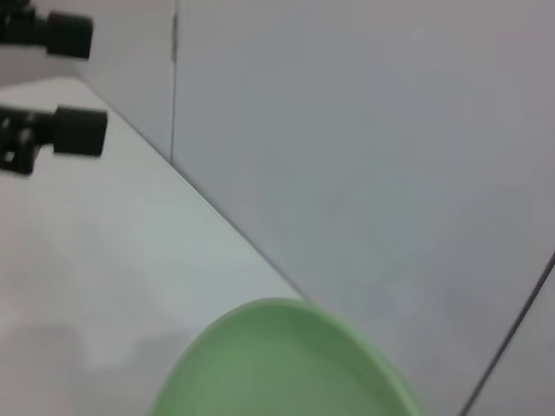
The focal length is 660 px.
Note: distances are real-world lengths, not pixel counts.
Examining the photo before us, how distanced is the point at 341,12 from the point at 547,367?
0.269 meters

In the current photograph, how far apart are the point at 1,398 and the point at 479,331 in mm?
334

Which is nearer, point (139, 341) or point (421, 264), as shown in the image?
point (421, 264)

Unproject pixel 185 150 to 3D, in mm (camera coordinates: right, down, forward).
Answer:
(-96, -60, 701)

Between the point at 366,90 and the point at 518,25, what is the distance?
0.409 ft

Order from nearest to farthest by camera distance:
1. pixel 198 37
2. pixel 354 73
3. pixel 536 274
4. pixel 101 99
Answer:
pixel 536 274 < pixel 354 73 < pixel 198 37 < pixel 101 99

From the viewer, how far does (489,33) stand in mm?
379

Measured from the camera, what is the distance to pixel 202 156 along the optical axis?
678 mm

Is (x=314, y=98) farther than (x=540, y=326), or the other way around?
(x=314, y=98)

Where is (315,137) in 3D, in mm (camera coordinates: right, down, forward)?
(30, -56, 526)

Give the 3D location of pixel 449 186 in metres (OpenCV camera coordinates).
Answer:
(0.112, -0.014, 0.433)

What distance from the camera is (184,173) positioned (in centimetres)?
72.0

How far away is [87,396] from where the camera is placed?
48.3 centimetres

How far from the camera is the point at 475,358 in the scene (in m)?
0.460

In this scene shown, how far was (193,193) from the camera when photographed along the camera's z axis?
69.7cm

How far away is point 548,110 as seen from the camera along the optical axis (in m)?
0.365

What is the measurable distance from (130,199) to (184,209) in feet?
0.178

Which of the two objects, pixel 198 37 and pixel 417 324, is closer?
pixel 417 324

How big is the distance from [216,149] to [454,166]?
0.939ft

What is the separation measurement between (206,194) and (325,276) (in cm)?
18.5

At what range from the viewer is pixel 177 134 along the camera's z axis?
70.4 cm

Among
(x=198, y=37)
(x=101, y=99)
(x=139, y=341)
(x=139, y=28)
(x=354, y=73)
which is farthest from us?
(x=101, y=99)

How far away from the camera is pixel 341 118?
495mm
